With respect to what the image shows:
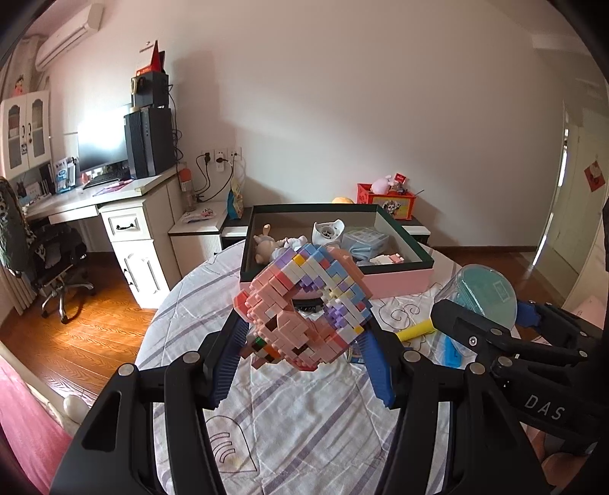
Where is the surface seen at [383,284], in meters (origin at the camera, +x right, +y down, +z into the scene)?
(0.120, 0.048, 0.314)

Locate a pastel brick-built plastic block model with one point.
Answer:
[304, 310]

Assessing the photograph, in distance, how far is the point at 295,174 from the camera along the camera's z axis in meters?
1.392

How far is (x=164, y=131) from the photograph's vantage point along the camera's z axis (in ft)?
3.345

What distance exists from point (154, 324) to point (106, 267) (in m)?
1.887

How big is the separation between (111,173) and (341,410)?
5.592ft

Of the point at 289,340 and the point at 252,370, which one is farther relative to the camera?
the point at 252,370

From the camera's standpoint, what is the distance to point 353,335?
0.303 feet

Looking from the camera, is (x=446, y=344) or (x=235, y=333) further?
(x=446, y=344)

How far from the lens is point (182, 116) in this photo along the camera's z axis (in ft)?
3.726

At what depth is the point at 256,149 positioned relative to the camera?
4.252 ft

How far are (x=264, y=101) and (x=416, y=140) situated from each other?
39.59 inches

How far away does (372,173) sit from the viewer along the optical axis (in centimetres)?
141.3

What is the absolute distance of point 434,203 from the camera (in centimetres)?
153.6

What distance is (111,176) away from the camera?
1.076 meters

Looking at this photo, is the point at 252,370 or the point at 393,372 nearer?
the point at 393,372

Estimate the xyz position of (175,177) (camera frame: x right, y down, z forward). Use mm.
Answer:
(-706, -418, 1165)

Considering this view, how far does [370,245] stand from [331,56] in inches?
51.83
